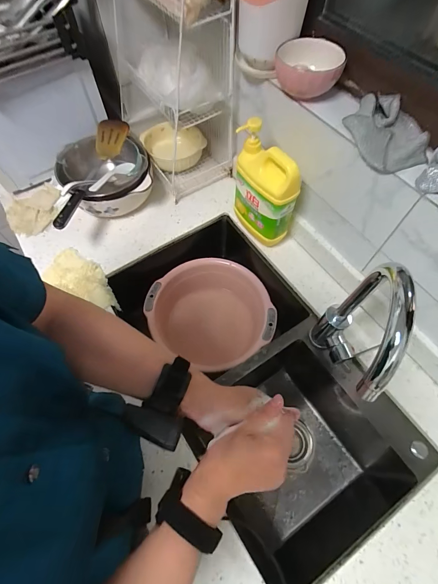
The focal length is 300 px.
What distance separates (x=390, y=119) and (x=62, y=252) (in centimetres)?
71.8

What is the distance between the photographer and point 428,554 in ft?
1.557

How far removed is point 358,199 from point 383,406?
40.1cm

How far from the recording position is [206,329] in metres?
0.911

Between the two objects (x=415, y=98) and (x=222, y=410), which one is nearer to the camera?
(x=222, y=410)

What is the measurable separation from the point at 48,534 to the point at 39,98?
82.1 cm

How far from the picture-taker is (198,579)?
454 mm

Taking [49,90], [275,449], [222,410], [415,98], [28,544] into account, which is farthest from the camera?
[49,90]

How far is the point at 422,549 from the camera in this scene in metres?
0.478

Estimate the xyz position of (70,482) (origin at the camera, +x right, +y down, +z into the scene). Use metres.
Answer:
(-0.132, 0.168, 0.262)

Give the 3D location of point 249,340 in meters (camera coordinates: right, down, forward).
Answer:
(0.085, 0.141, 0.885)

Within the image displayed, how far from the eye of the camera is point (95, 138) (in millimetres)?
787

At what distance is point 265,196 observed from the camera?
2.039ft

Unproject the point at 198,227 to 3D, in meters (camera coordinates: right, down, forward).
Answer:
(-0.054, -0.163, 0.774)

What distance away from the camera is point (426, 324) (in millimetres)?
572

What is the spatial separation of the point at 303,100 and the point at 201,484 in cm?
62.4

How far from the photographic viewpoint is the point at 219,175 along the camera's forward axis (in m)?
0.848

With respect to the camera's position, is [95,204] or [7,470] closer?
[7,470]

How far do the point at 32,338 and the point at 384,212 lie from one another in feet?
1.779

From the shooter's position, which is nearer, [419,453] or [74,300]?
[74,300]

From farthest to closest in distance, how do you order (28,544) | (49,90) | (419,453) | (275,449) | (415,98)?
(49,90), (419,453), (415,98), (275,449), (28,544)

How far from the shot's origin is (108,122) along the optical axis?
774 mm

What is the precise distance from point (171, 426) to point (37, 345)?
16.8 cm
